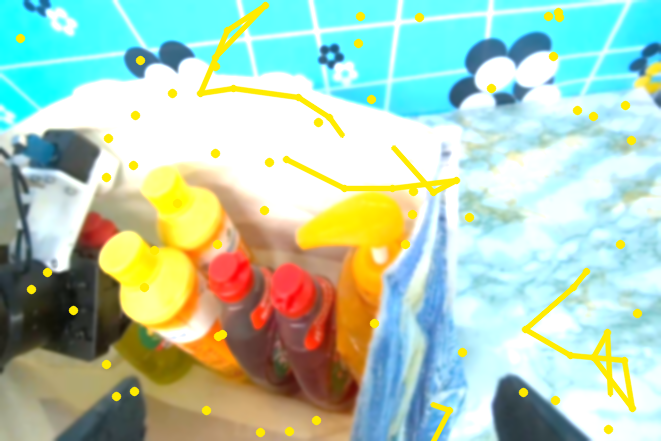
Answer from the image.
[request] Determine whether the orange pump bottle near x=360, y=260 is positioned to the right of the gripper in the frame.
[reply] Yes.
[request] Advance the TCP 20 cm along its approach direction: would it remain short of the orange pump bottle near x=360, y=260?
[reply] No.
